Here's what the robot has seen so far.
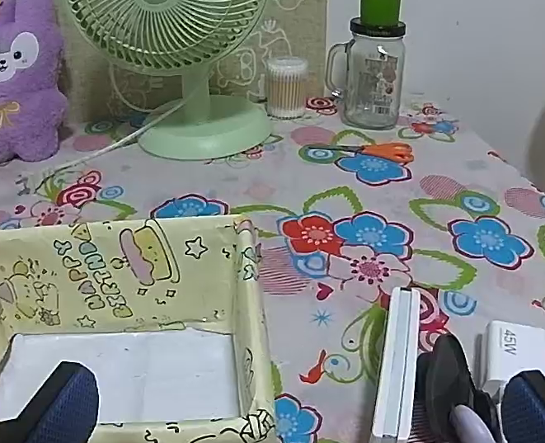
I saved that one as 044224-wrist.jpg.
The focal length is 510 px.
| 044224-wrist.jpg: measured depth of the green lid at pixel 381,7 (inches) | 22.9 |
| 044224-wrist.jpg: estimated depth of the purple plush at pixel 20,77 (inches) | 22.1 |
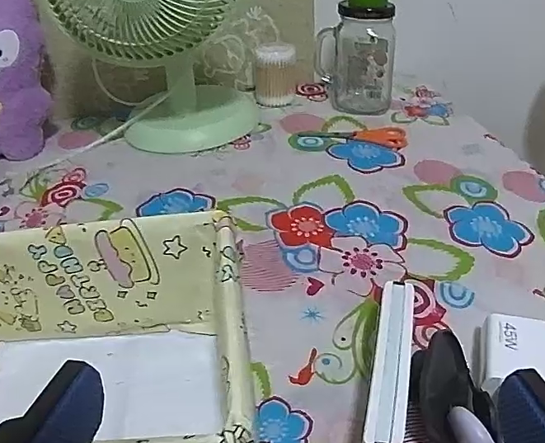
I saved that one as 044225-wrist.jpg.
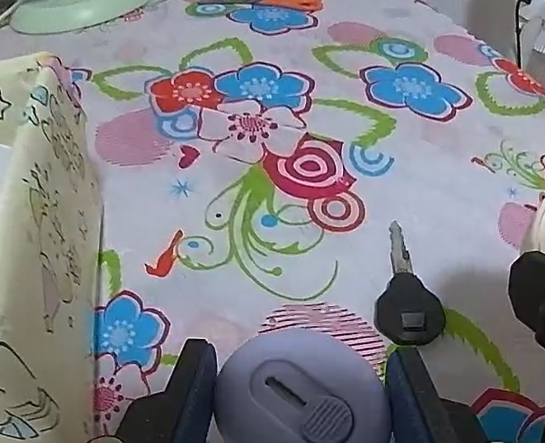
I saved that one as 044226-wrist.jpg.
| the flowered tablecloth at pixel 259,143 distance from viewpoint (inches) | 12.3 |
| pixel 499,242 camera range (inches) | 9.9 |
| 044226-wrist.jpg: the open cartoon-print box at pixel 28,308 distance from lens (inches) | 5.1 |
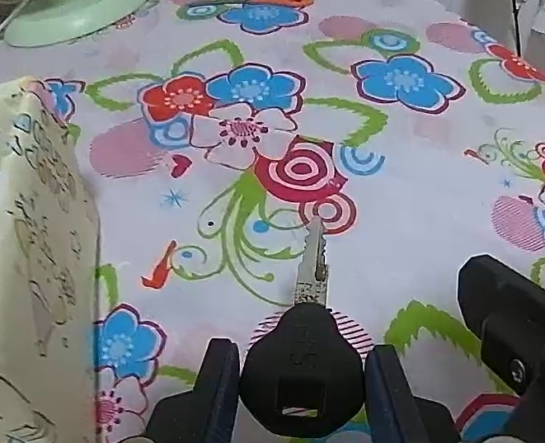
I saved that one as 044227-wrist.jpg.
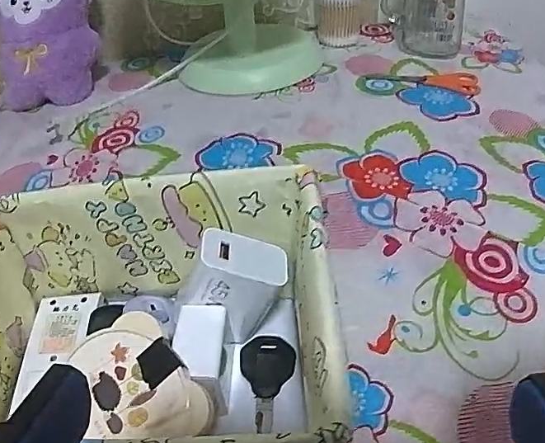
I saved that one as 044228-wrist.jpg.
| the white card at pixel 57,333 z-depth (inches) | 11.0 |
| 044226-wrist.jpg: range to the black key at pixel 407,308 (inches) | 8.6 |
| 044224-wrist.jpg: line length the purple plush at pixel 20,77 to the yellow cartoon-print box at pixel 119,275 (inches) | 15.3 |
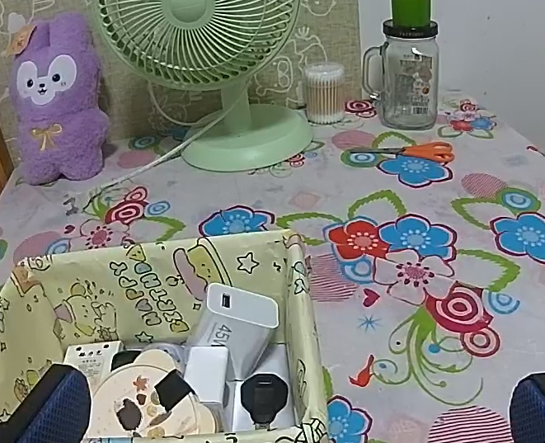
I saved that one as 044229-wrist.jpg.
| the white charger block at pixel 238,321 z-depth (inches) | 11.9 |
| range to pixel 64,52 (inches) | 23.7 |
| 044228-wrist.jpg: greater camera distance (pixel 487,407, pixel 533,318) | pixel 533,318 |
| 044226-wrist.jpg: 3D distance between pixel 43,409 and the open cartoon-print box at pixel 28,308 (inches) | 1.1 |
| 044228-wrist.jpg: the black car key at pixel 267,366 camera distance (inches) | 10.8 |
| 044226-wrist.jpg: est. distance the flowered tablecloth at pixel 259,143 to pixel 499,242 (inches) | 6.1 |
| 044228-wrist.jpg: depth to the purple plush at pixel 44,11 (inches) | 20.0 |
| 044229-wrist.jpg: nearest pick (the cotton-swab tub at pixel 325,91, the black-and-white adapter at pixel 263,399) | black-and-white adapter |
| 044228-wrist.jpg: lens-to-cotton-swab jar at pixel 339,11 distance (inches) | 23.3 |
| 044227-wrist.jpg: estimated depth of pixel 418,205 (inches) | 10.6 |
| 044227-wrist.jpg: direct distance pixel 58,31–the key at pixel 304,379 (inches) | 18.5 |
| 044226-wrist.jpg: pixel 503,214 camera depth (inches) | 10.5 |
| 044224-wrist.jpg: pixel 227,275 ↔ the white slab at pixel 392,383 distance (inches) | 4.9 |
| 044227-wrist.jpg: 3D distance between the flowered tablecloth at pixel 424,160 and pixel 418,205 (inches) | 1.6 |
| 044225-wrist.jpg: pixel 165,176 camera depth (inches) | 21.0 |
